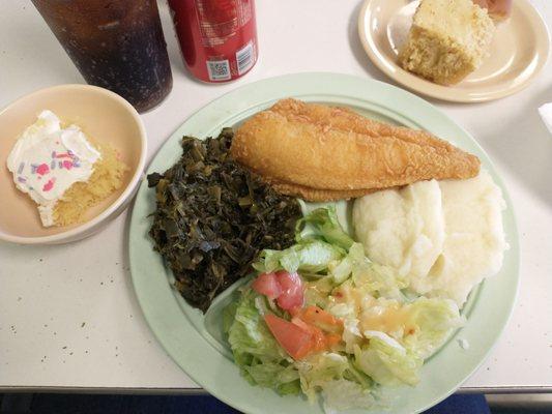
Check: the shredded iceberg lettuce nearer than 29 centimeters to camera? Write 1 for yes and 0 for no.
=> 0
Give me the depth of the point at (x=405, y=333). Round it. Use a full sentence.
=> The point at (x=405, y=333) appears at a camera distance of 37 centimeters.
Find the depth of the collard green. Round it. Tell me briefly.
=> The collard green sits 41 centimeters from the camera.
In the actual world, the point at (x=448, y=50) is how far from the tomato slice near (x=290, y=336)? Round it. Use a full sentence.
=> The 3D distance between the point at (x=448, y=50) and the tomato slice near (x=290, y=336) comes to 25 centimeters.
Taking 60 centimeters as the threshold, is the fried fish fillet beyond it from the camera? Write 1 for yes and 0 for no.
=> 0
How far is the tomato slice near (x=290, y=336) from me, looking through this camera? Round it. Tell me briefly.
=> The tomato slice near (x=290, y=336) sits 36 centimeters from the camera.
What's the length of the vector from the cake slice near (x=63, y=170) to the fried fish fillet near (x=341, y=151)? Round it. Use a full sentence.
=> distance from the cake slice near (x=63, y=170) to the fried fish fillet near (x=341, y=151) is roughly 19 centimeters
